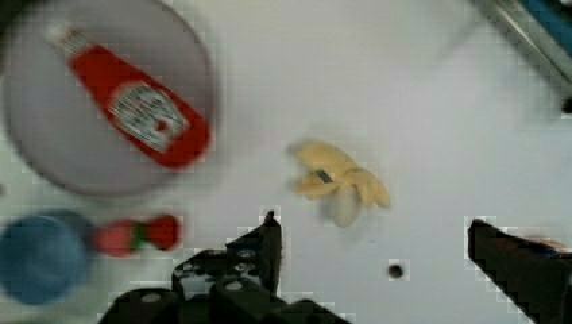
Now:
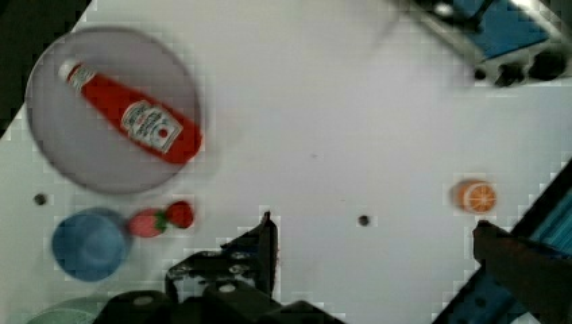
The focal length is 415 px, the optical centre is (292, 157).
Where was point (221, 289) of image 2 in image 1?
on the gripper
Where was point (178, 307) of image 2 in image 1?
on the gripper
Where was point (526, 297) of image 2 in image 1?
on the gripper
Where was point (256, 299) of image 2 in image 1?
on the gripper
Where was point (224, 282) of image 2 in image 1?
on the gripper
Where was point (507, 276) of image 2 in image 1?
on the gripper
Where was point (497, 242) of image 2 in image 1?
on the gripper
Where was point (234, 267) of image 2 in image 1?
on the gripper
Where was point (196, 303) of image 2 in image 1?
on the gripper
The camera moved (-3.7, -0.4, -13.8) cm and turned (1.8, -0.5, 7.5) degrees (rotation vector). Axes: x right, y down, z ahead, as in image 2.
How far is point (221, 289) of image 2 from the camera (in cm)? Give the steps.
In image 1: it moves with the camera, so can't triangulate
Depth by eye ≈ 10.1 cm
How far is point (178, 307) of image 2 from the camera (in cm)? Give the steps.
In image 1: it moves with the camera, so can't triangulate
Depth by eye ≈ 10.1 cm
